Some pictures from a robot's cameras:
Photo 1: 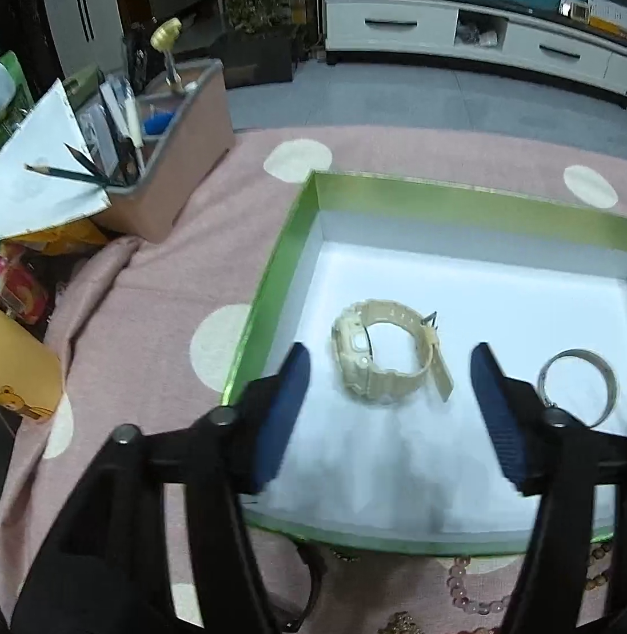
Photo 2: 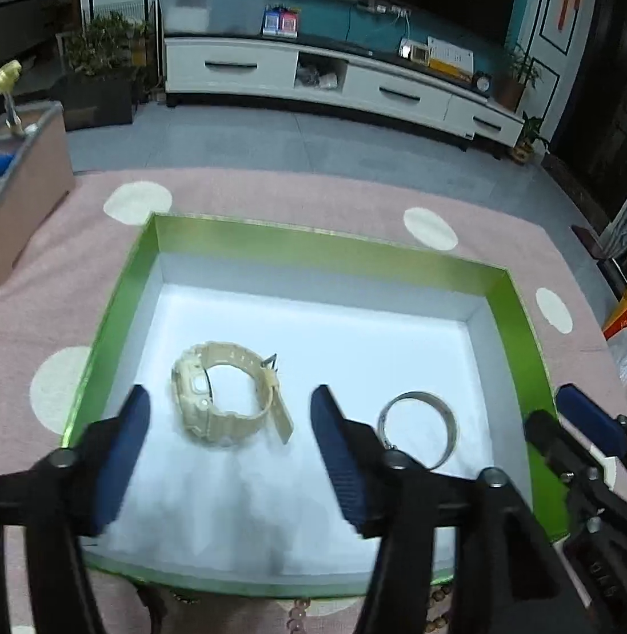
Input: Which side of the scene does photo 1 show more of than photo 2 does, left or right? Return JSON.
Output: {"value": "left"}
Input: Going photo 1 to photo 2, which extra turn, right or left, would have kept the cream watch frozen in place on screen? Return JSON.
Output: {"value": "left"}
